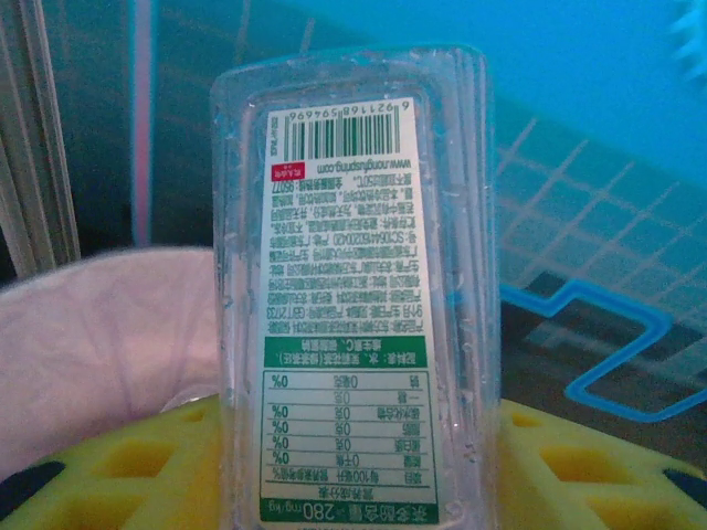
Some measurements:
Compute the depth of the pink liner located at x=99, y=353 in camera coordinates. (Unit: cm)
It's 25 centimeters away.
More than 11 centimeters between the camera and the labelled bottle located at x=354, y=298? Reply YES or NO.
NO
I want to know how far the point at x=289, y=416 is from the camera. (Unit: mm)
The depth is 75 millimeters.
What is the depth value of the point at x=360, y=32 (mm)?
It's about 249 millimeters away.
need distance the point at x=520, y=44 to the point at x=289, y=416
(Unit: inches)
roughly 10 inches
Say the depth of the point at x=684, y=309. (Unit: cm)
37 centimeters, roughly.
